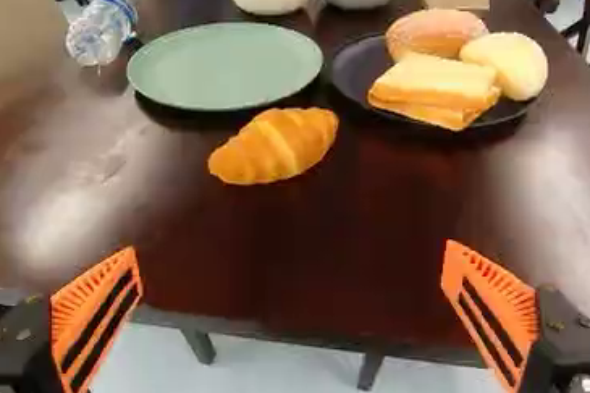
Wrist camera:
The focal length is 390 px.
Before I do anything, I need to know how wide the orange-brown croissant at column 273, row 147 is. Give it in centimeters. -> 6.4cm
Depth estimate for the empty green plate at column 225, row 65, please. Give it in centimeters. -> 53.2cm
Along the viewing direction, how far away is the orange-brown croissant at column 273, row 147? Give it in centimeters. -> 34.3cm
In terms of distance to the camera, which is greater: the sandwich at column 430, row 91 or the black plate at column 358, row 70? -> the black plate
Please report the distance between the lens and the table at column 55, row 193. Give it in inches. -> 13.6in
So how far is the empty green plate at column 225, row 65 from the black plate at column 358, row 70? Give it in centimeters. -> 18.0cm
